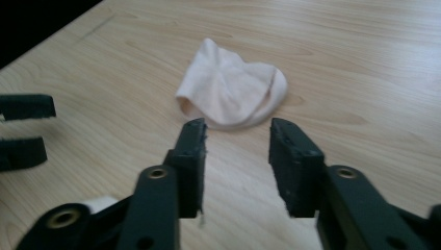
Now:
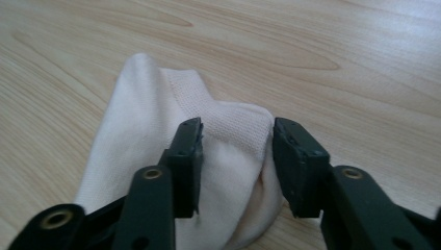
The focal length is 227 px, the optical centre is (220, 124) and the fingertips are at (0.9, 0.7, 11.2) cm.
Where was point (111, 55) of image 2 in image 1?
[185, 51]
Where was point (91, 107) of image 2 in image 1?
[174, 74]
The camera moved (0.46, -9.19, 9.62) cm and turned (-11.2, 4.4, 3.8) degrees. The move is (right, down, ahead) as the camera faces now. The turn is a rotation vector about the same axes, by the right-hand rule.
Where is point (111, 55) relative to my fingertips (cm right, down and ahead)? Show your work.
In image 1: (185, 51)
Lens distortion: small
With the camera's turn undone = (185, 51) rotated by (11.2, -4.4, -3.8) degrees = (156, 0)
Shift in y = 0 - 55 = -55 px
Pixels from centre = 0 - 124 = -124 px
Depth = (focal length * move down - pixels from centre * move ahead) / shift = (227 * (-9.19) - (-124) * 9.62) / (-55) = (-2086.13 - (-1192.88)) / (-55) = -893.25 / (-55) = 16.2 cm
Right of the camera = (x - centre x) * depth / focal length = (111 - 220) * 16.2 / 227 = -7.8 cm
Down from the camera = (y - centre y) * depth / focal length = (55 - 124) * 16.2 / 227 = -4.9 cm
From the fingertips = (right, down, depth) - fingertips = (-7.8, -4.9, 16.2) - (0.9, 0.7, 11.2) = (-8.7, -5.6, 5.0) cm
Would the fingertips close on that exact spot? no
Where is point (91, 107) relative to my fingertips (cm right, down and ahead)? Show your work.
In image 1: (174, 74)
Lens distortion: small
With the camera's turn undone = (174, 74) rotated by (11.2, -4.4, -3.8) degrees = (147, 27)
Shift in y = 27 - 107 = -80 px
Pixels from centre = 27 - 124 = -97 px
Depth = (focal length * move down - pixels from centre * move ahead) / shift = (227 * (-9.19) - (-97) * 9.62) / (-80) = (-2086.13 - (-933.14)) / (-80) = -1152.99 / (-80) = 14.4 cm
Right of the camera = (x - centre x) * depth / focal length = (91 - 220) * 14.4 / 227 = -8.2 cm
Down from the camera = (y - centre y) * depth / focal length = (107 - 124) * 14.4 / 227 = -1.1 cm
From the fingertips = (right, down, depth) - fingertips = (-8.2, -1.1, 14.4) - (0.9, 0.7, 11.2) = (-9.1, -1.8, 3.2) cm
Would the fingertips close on that exact spot? no
